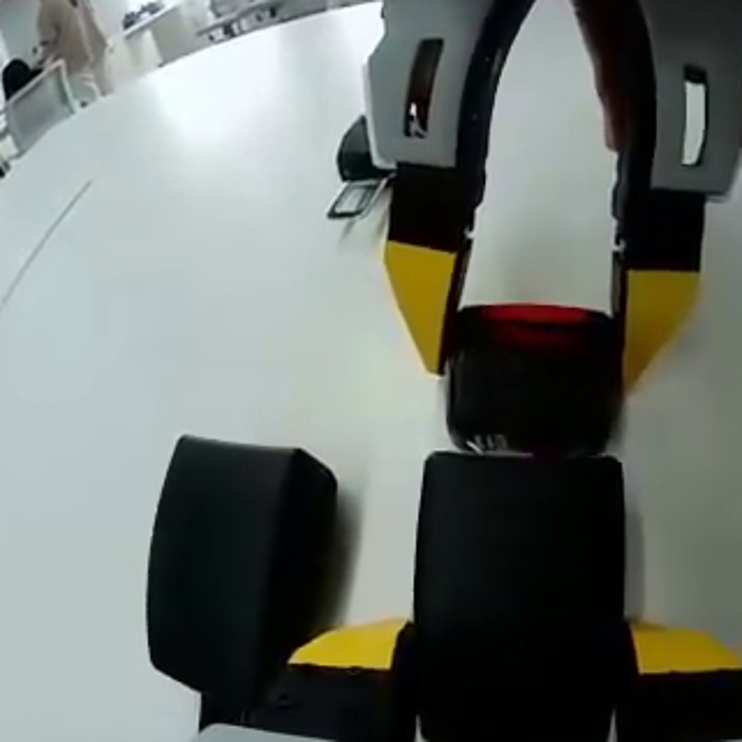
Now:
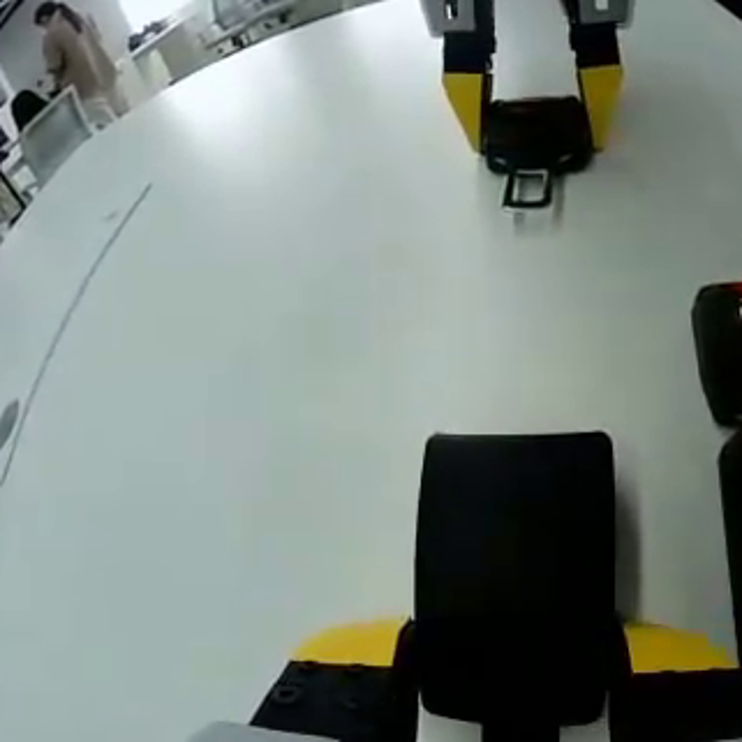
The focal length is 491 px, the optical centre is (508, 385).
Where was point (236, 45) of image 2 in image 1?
[227, 33]
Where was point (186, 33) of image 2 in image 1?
[180, 16]
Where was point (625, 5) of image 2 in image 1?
moved
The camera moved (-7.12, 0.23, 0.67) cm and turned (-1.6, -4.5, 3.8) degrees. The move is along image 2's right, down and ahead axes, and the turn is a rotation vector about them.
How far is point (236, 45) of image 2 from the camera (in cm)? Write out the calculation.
Match in image 1: (227, 33)
Lens distortion: too large to triangulate
Estimated depth: about 268.9 cm
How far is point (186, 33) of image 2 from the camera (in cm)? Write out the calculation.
Match in image 1: (180, 16)
Lens distortion: too large to triangulate
Estimated depth: about 242.7 cm
